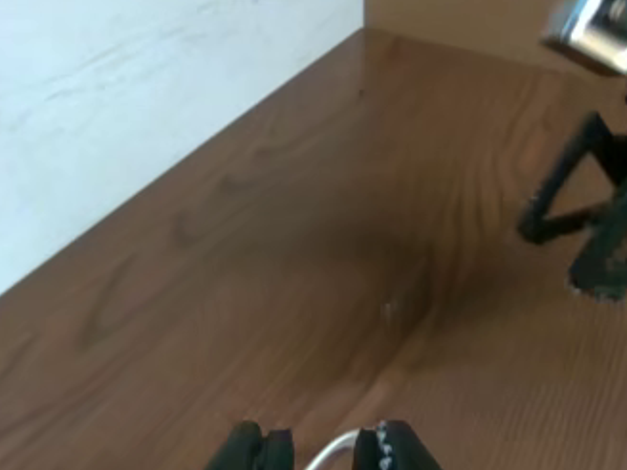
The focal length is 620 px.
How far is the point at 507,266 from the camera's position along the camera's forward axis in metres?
0.574

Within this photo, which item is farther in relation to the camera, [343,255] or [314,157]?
[314,157]

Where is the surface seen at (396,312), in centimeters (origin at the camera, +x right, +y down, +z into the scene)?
(7.1, 6.6, 53.2)

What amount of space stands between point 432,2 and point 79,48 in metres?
0.563

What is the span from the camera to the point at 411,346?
0.502 meters

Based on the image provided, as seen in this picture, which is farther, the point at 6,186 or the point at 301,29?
the point at 301,29

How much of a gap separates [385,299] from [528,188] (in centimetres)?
23.4

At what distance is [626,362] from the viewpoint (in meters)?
0.486

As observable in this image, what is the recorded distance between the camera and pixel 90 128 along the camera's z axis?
0.583 metres

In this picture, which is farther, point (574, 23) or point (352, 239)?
point (352, 239)

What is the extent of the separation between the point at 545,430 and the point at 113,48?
48.9 centimetres

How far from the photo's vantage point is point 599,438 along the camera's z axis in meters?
0.435

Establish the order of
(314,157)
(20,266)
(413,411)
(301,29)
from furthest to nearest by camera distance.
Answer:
(301,29)
(314,157)
(20,266)
(413,411)

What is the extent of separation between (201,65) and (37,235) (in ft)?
0.845

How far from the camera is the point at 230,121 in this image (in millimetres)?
770

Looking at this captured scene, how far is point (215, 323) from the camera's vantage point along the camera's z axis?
0.526 metres

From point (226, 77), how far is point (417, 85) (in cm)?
27.0

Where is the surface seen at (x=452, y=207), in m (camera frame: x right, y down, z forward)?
(0.144, -0.029, 0.641)

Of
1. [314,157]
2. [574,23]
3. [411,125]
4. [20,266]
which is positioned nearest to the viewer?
[574,23]

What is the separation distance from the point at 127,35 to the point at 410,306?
36.2cm

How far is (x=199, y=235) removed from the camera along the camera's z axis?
612 mm

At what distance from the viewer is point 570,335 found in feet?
1.667

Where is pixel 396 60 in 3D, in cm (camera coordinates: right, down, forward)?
(12.2, -25.7, 91.1)
